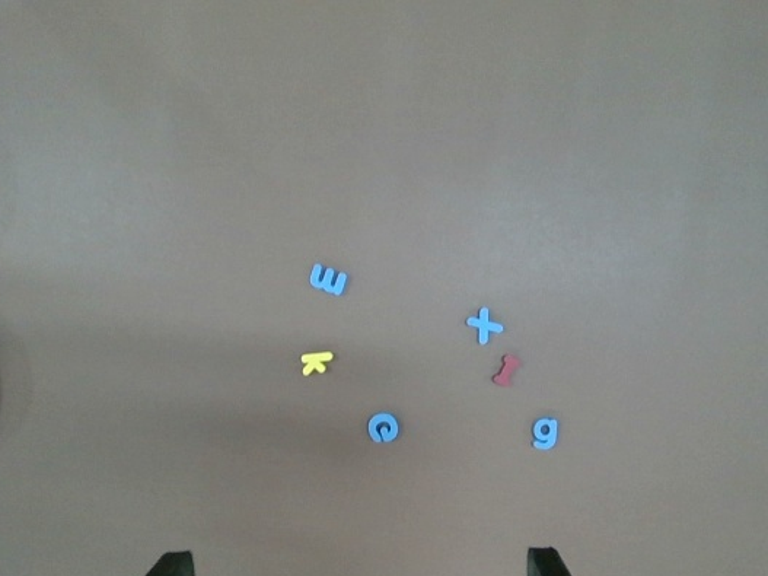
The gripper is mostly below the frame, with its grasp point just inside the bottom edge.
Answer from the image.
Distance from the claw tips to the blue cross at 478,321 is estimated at 442 millimetres.
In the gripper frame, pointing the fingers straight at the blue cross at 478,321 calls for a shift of 97 millimetres to the right and 42 millimetres up.
